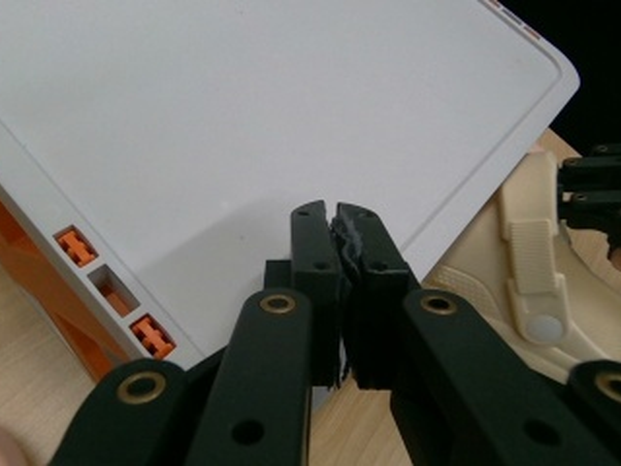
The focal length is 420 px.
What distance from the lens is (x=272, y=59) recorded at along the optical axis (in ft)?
0.476

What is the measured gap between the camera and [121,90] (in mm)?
116

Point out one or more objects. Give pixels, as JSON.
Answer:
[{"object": "clog", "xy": [548, 292]}]

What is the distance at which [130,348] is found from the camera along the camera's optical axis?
0.088 m

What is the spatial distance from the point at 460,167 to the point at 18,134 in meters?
0.135

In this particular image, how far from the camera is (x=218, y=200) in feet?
0.361

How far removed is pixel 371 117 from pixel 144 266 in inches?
3.67

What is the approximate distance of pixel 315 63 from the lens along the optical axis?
0.498ft

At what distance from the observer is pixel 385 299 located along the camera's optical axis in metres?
0.078

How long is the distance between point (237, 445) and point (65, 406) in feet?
0.722

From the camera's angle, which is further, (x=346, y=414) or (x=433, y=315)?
(x=346, y=414)

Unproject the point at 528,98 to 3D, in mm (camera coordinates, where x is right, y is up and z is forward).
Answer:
(96, 60, 190)

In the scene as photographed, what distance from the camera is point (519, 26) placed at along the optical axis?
22.1 centimetres

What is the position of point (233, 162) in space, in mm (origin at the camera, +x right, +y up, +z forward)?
(-22, 20, 118)

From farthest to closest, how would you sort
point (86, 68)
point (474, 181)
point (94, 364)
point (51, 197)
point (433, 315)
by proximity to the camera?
point (94, 364), point (474, 181), point (86, 68), point (51, 197), point (433, 315)

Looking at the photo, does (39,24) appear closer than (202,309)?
No

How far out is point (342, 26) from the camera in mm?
169

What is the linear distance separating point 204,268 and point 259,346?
0.043 meters
